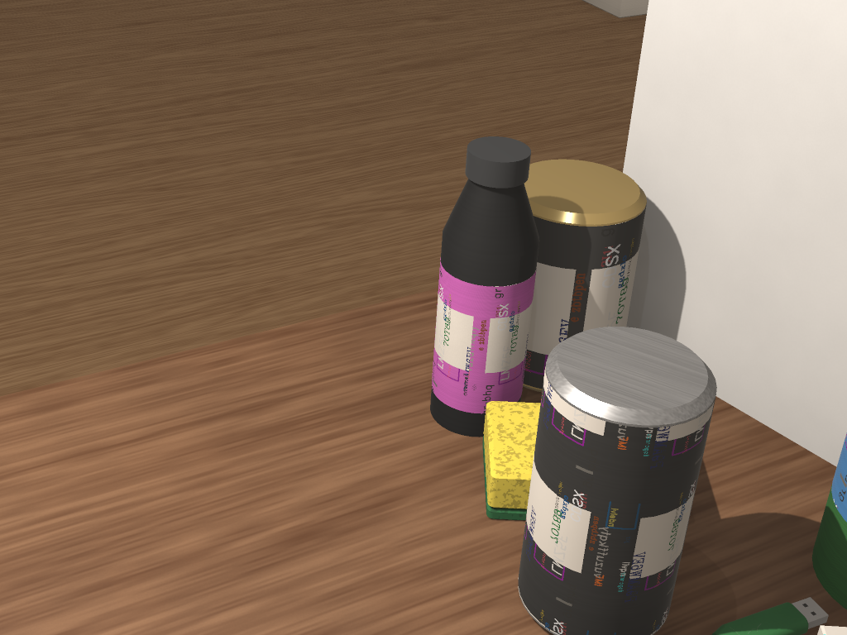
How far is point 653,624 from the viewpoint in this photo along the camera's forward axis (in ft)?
1.678

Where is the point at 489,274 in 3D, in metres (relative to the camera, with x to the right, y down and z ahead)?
(0.031, -0.021, 0.584)

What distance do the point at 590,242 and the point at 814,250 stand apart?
0.108m

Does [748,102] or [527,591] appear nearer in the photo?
[527,591]

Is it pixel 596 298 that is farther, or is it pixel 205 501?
pixel 596 298

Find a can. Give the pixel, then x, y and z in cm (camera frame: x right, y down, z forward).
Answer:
(613, 480), at (7.1, 6.1, 46.3)

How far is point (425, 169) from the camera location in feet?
8.407

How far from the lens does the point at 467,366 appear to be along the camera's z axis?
613 millimetres

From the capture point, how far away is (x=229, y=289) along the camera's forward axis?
210.0 centimetres

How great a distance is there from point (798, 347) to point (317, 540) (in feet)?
0.859

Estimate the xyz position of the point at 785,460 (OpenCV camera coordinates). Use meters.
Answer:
(0.186, 0.073, 0.632)

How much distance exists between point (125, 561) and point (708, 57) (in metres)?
0.369

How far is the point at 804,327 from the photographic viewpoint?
61.8cm

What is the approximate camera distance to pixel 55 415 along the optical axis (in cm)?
63.0

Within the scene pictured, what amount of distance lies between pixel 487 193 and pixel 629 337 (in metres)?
0.117

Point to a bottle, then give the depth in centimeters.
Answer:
(485, 288), 58.8 centimeters

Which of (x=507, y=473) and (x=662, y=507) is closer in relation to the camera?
(x=662, y=507)

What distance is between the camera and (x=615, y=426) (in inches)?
17.76

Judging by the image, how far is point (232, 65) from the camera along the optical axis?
9.918 ft
